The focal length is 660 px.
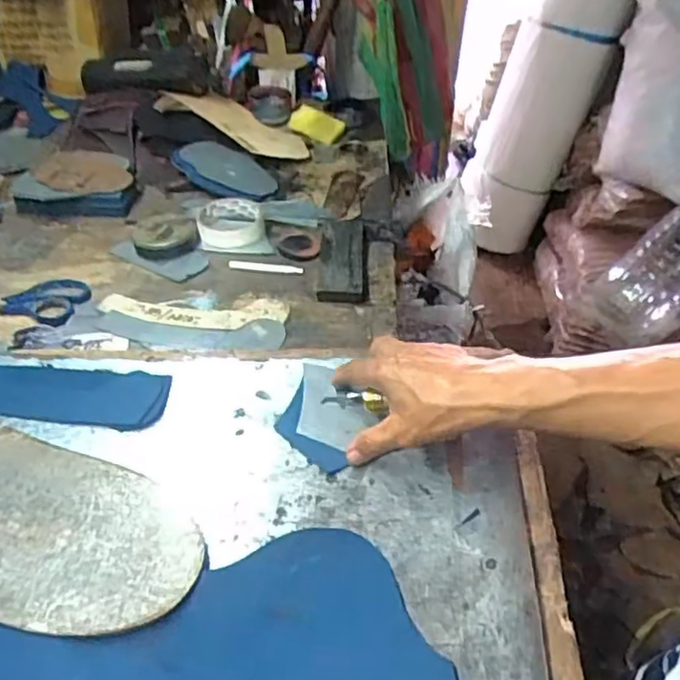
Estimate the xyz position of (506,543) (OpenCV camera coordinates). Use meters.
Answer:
(0.120, 0.147, 0.475)

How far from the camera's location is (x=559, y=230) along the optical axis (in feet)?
7.218

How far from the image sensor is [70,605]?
44.5cm

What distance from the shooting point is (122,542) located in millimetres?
484

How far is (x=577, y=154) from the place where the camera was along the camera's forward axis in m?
2.142

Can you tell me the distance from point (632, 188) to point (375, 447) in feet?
5.395

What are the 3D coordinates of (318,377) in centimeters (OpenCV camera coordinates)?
(-1.9, 3.4, 59.3)

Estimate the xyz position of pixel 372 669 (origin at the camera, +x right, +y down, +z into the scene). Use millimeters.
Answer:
(21, 210, 420)

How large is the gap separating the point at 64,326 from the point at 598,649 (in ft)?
3.911

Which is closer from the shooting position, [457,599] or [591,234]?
[457,599]

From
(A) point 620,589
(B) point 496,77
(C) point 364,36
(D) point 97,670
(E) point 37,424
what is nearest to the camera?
(D) point 97,670

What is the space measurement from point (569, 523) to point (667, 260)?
0.718 m

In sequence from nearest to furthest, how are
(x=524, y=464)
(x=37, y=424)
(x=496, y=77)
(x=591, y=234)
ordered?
1. (x=524, y=464)
2. (x=37, y=424)
3. (x=591, y=234)
4. (x=496, y=77)

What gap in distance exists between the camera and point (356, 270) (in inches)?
29.52

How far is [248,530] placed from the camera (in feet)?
1.627

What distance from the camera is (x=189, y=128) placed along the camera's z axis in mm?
1012

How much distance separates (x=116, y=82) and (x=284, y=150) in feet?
1.026

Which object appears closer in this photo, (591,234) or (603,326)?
(603,326)

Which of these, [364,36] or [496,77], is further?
[496,77]

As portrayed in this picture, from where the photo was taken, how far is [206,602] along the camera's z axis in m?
0.448

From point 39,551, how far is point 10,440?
0.415ft

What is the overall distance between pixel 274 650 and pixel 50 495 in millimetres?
222

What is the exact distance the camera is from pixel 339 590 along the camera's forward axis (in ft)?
1.498
